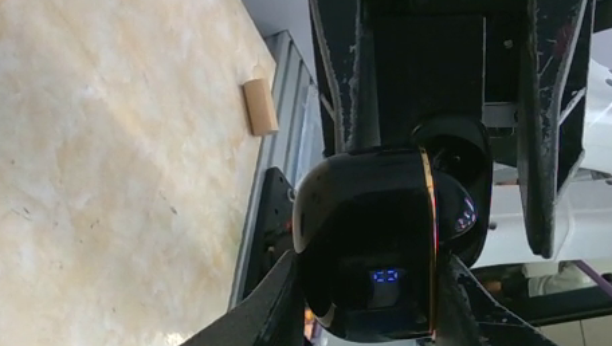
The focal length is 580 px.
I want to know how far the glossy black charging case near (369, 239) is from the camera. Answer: Approximately 122 millimetres
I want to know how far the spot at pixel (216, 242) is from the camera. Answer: Approximately 454 millimetres
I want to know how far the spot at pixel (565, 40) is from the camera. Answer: Approximately 157 millimetres
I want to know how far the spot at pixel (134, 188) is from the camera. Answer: Approximately 378 millimetres
